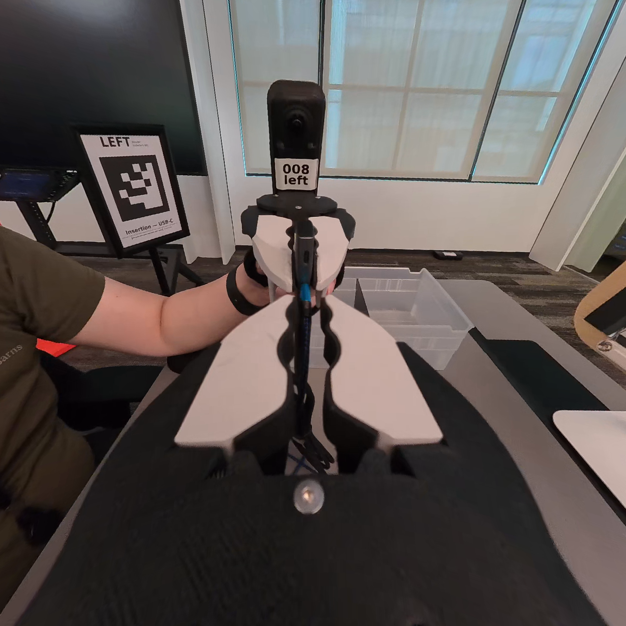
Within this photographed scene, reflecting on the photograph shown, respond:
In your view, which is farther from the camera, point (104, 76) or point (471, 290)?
point (104, 76)

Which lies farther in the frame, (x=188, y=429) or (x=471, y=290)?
(x=471, y=290)

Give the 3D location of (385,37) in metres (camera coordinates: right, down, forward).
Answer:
(0.591, -2.239, 2.131)

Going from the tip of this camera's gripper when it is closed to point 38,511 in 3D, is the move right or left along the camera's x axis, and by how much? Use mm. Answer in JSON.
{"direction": "left", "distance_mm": 314}

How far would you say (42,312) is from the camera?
1.069 ft

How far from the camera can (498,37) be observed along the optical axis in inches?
83.99

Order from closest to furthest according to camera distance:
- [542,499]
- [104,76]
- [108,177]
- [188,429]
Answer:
[188,429], [542,499], [108,177], [104,76]

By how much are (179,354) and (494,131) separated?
10.850 ft

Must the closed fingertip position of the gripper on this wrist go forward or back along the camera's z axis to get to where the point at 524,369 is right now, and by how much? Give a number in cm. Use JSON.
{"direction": "forward", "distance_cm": 31.2}

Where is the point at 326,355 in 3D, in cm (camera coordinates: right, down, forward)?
(0.5, 1.8, 10.8)

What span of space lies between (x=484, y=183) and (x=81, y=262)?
4.026 metres

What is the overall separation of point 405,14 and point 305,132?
296.2 centimetres

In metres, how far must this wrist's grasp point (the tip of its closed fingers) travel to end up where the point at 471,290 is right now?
0.702

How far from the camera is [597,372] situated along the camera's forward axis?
1.497 feet

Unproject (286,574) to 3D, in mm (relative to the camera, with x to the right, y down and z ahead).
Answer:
(-4, 41, 41)

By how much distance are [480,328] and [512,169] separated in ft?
9.910

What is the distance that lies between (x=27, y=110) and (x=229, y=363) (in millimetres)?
1798

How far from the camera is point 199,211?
8.176 ft

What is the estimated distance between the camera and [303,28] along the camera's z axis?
6.883 feet

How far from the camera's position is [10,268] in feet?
0.991

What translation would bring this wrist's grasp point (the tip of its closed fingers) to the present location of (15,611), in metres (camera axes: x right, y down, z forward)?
(-0.241, 0.250, 0.068)

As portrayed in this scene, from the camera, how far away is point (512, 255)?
307.3 cm

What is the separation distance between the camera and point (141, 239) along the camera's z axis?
0.766 m

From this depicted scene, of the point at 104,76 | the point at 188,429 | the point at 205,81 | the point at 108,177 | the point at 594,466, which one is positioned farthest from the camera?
the point at 205,81

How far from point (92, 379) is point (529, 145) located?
3.662 m

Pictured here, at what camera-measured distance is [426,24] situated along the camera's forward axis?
2.092 m

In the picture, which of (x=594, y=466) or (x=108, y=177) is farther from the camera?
(x=108, y=177)
